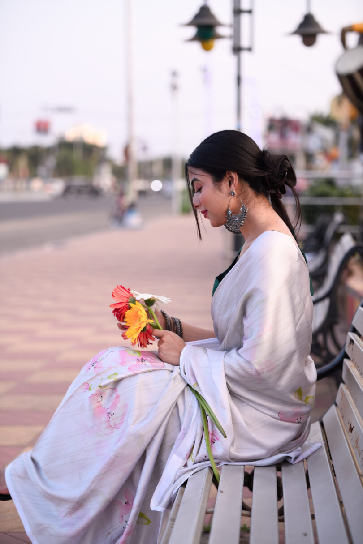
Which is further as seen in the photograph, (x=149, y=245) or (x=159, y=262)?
(x=149, y=245)

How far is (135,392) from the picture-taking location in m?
2.04

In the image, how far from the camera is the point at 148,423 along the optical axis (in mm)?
2002

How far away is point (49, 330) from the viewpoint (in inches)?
239

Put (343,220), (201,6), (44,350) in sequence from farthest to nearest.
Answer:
(201,6)
(343,220)
(44,350)

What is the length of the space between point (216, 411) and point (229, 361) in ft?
0.54

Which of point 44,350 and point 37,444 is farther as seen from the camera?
point 44,350

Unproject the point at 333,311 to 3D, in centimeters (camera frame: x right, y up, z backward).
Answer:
(93, -24, -395)

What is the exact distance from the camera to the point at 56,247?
14.6 meters

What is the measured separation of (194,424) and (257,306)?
0.42 m

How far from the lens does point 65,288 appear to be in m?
8.66

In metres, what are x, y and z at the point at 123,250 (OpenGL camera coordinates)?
(-1.23, 0.45, -13.72)

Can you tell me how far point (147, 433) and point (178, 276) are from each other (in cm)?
747

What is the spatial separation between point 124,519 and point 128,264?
9151 mm

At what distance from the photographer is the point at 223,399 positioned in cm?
204

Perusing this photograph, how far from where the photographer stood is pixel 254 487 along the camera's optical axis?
1.94 m

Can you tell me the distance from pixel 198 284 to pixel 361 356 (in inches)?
258

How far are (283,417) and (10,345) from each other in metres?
3.80

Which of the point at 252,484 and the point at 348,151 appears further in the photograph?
the point at 348,151

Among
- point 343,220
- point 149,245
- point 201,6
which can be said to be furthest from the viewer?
point 149,245

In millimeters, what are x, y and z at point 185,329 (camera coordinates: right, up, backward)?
(18, -236, -2656)

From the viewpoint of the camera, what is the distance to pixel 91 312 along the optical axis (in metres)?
6.92

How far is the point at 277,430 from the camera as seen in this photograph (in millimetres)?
2141
